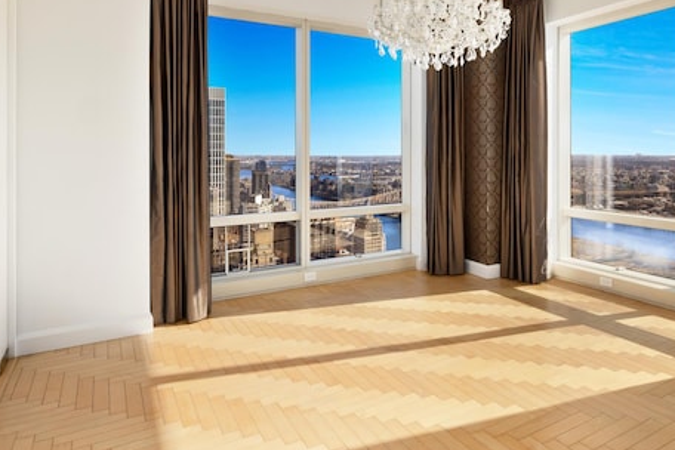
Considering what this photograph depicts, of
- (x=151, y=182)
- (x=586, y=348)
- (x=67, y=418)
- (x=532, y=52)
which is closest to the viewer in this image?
(x=67, y=418)

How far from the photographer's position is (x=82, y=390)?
10.6ft

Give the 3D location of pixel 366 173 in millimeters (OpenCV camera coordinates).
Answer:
(329, -571, 5899)

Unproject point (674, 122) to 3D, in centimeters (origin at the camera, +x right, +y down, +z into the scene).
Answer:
(297, -90, 444)

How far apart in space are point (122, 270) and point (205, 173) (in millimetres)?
988

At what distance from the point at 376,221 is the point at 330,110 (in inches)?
53.2

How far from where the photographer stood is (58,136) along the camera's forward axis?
3.81 meters

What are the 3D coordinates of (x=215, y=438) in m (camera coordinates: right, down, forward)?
(-0.57, 1.01, 2.62)

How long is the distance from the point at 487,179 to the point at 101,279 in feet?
12.6

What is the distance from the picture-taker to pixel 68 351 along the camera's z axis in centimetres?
385

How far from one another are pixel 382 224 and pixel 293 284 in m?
1.30

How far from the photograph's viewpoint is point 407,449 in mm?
2462

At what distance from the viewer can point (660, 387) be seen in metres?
2.99

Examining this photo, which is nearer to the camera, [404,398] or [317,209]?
[404,398]

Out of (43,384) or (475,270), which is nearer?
(43,384)

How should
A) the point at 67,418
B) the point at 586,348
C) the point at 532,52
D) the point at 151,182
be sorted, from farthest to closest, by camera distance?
the point at 532,52, the point at 151,182, the point at 586,348, the point at 67,418

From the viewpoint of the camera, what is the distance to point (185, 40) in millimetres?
4279

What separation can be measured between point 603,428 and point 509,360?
908 millimetres

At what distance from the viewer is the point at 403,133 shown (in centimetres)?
608

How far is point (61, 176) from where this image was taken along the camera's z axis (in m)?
3.85

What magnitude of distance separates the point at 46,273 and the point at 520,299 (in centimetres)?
385

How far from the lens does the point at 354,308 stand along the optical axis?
186 inches
